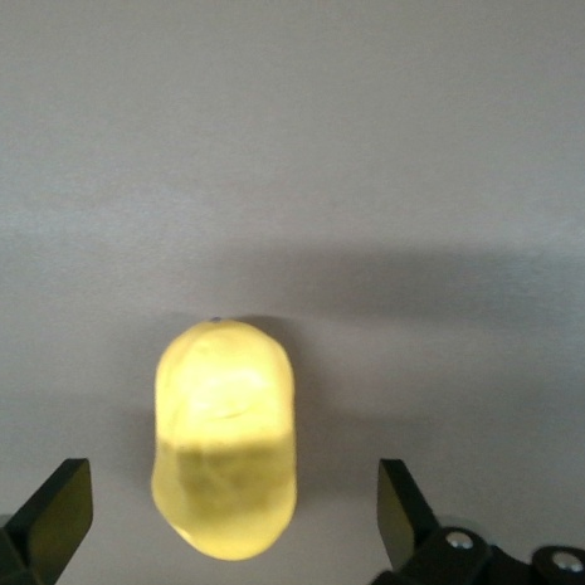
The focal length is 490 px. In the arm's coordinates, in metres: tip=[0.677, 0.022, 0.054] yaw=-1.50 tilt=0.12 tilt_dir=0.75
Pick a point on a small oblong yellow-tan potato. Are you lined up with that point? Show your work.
Small oblong yellow-tan potato: pixel (225, 435)
Going straight down, the gripper lands at: (234, 491)
Gap right in the picture ≈ 0.001 m
Gap up in the picture ≈ 0.024 m
Picture right, in the arm's axes = (cos(yaw), sin(yaw)) = (cos(-1.50), sin(-1.50)) = (0.071, -0.997)
Picture up, in the arm's axes = (-sin(yaw), cos(yaw)) = (0.997, 0.071)
Move = gap right * picture right + gap up * picture up = 0.001 * (0.071, -0.997) + 0.024 * (0.997, 0.071) = (0.024, 0.001) m
Goal = tip + move = (0.677, 0.022) + (0.024, 0.001) = (0.701, 0.023) m
Length of the move = sqrt(0.024^2 + 0.001^2) = 0.024 m
Lined up (within 0.02 m)? 0.024 >= 0.02, so no
